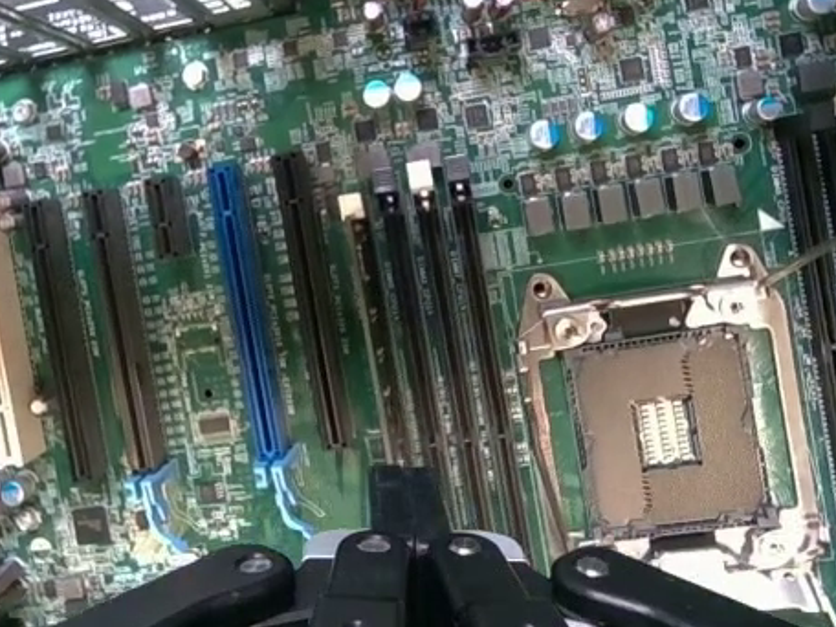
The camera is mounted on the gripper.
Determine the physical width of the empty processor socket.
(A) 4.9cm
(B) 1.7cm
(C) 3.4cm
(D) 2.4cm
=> A
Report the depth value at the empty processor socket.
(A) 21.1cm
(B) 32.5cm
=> A
